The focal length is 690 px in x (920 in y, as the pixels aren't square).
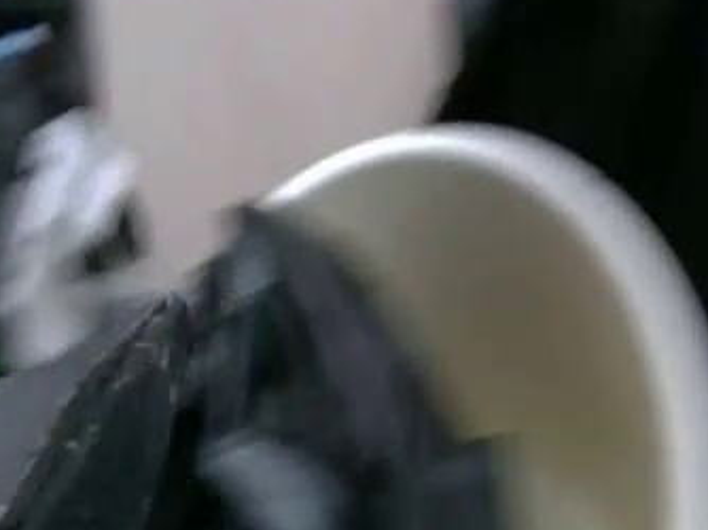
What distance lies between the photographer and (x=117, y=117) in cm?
79.4

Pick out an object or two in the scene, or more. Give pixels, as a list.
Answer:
- garbage bag [327,522]
- trash bin [626,374]

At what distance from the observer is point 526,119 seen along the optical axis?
1.246ft

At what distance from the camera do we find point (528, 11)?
14.23 inches

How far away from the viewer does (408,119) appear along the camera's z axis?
527mm
